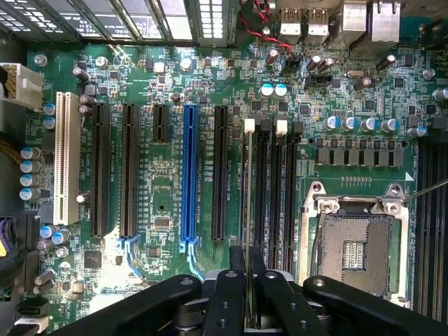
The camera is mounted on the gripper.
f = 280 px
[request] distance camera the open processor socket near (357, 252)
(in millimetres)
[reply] 191 millimetres.
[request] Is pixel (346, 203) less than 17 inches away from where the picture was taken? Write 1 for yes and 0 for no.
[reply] 1
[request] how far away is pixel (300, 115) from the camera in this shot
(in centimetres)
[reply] 19.1 centimetres.
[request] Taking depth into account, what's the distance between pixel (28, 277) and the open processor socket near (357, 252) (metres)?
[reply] 0.223 metres.
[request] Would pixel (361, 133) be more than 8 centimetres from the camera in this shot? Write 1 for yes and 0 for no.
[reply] 1
